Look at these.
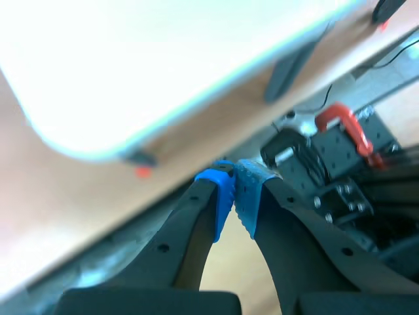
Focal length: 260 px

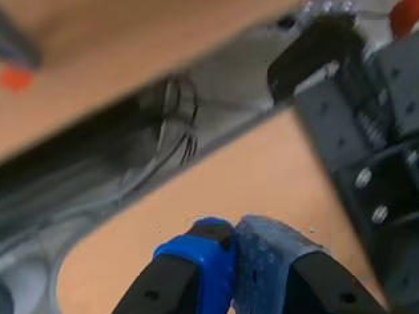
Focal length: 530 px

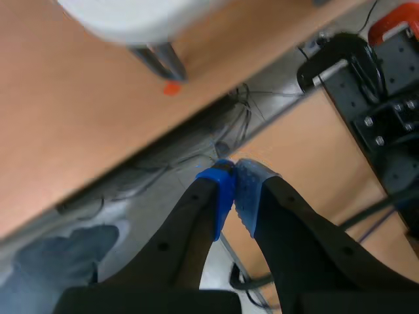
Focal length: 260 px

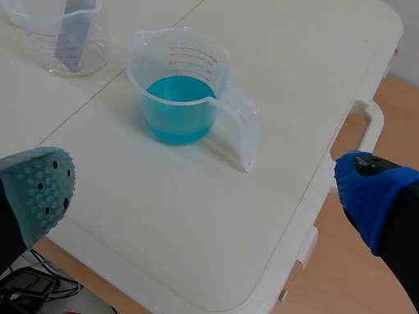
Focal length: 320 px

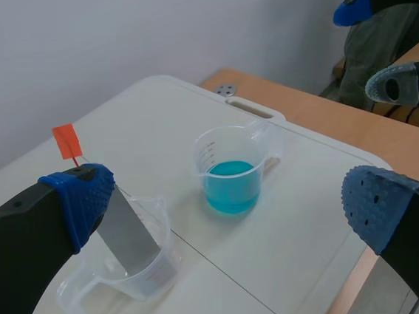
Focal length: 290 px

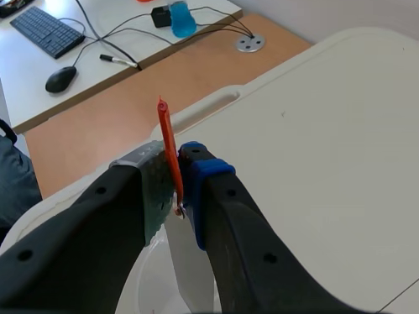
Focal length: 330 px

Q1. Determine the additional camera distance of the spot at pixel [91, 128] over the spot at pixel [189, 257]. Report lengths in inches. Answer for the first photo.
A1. 5.9 inches

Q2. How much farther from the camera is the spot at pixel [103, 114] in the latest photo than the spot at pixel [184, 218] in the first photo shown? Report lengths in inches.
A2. 27.4 inches

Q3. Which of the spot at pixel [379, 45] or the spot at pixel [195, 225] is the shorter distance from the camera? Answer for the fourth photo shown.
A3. the spot at pixel [195, 225]

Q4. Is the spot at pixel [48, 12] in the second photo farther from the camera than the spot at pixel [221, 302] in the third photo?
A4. yes

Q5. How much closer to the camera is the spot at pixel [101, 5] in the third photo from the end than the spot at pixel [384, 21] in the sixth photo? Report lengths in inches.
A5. 10.7 inches

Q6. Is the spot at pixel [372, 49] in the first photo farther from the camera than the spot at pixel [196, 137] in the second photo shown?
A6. no

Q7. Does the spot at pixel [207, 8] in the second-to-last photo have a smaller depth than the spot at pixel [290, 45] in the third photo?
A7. no

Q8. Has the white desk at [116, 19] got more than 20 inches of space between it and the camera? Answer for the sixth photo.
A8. yes

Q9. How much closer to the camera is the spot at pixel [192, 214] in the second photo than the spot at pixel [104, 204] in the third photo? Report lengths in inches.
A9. 29.7 inches

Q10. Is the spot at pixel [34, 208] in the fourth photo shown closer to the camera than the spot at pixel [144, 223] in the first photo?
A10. yes

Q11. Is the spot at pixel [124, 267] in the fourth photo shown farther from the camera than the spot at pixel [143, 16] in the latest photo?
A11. no

